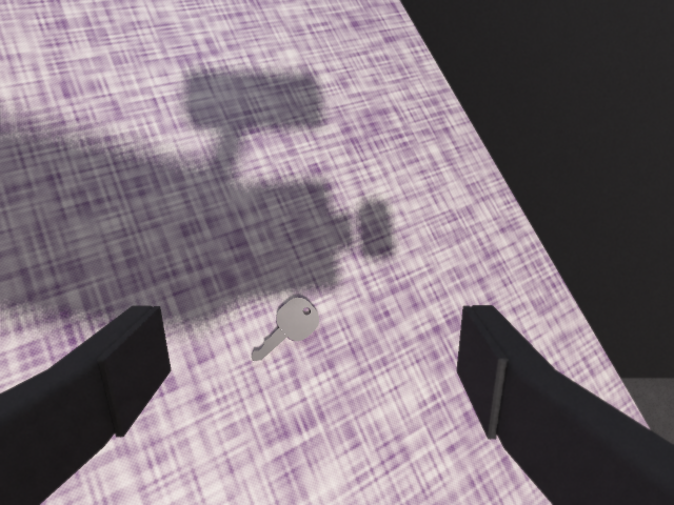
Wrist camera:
**Question:** Tell me the distance between the camera and the spot at pixel 205,274.
**Answer:** 189 millimeters

**Question:** depth of the spot at pixel 371,125
**Answer:** 242 millimeters

**Question:** What depth would a depth sensor at the camera report for the spot at pixel 357,291?
**Answer:** 206 millimeters

**Question:** Work out how far the key @ 290,325 is from the camera's viewpoint.
**Answer:** 188 millimeters

